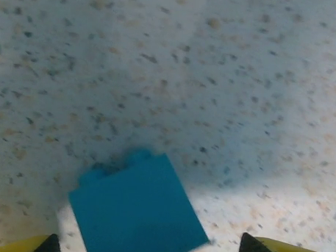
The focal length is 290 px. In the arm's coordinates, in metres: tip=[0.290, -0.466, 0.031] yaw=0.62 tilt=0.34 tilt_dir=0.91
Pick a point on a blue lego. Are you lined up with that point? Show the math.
Blue lego: pixel (135, 220)
Where the gripper would land: (137, 223)
Offset right in the picture ≈ -0.006 m
Offset up in the picture ≈ 0.017 m
Picture right, in the arm's axes = (cos(yaw), sin(yaw)) = (cos(0.62), sin(0.62)) = (0.814, 0.581)
Picture up, in the arm's axes = (-sin(yaw), cos(yaw)) = (-0.581, 0.814)
Move = offset right · picture right + offset up · picture up = -0.006 · (0.814, 0.581) + 0.017 · (-0.581, 0.814) = (-0.015, 0.010) m
New position = tip + move = (0.290, -0.466) + (-0.015, 0.010) = (0.275, -0.456) m
Length of the move = √((-0.015)² + 0.010²) = 0.018 m
Lined up (within 0.02 m)? 0.018 < 0.02, so yes
